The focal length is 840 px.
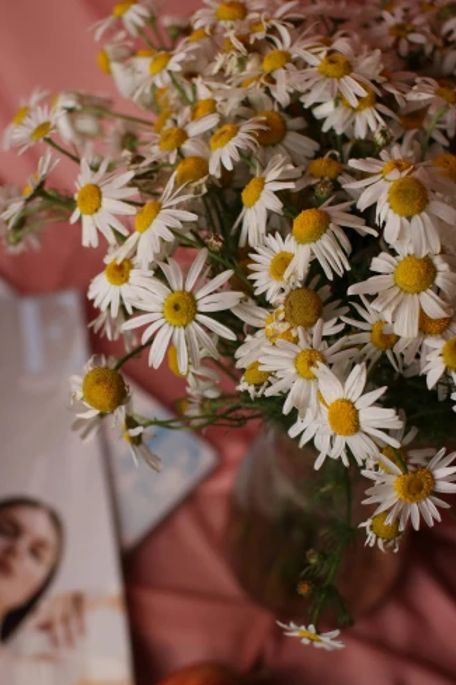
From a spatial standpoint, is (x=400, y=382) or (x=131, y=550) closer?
(x=400, y=382)

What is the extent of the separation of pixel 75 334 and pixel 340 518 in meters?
0.36

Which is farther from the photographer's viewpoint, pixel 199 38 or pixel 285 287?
pixel 199 38

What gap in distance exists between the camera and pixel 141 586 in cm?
68

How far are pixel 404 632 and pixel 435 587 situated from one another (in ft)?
0.14

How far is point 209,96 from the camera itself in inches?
16.4

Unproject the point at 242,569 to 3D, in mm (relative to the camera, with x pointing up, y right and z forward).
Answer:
(-182, 11, 665)

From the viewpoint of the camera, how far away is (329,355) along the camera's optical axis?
1.18 feet

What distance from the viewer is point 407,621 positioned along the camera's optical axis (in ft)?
2.20

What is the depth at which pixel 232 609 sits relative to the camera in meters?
0.67

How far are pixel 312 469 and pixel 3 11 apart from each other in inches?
21.3

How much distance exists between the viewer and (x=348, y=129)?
42 cm

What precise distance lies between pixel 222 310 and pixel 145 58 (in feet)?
0.52

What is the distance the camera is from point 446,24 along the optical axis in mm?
493

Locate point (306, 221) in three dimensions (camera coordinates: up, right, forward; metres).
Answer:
(0.05, 0.03, 0.37)

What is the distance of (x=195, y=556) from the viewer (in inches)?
27.6

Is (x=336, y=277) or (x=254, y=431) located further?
(x=254, y=431)

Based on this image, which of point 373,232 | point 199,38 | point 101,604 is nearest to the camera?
point 373,232

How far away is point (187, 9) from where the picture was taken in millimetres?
757

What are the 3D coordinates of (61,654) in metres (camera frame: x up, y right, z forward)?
(-0.24, -0.13, 0.63)

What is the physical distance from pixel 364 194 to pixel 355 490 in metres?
0.23

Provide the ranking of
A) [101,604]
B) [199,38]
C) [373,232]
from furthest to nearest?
[101,604], [199,38], [373,232]

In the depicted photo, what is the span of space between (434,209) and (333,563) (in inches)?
7.3
